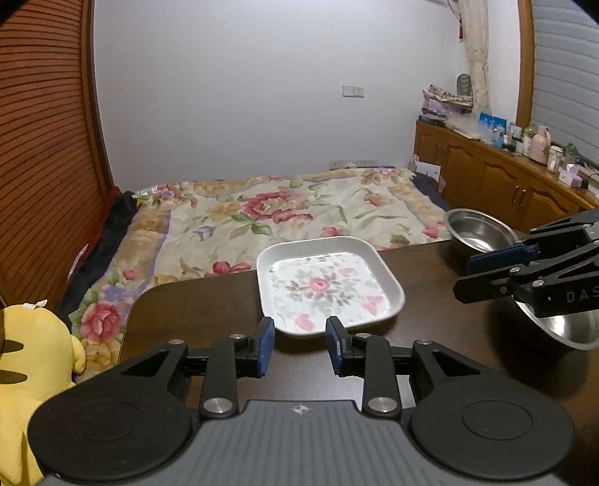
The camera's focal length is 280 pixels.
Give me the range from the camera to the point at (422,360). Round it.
8 cm
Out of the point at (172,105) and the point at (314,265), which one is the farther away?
the point at (172,105)
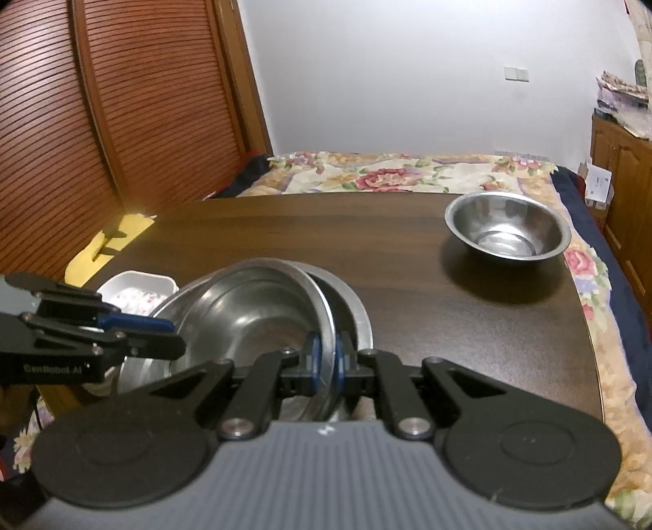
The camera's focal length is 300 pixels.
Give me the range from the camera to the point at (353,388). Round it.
10 cm
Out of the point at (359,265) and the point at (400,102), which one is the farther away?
the point at (400,102)
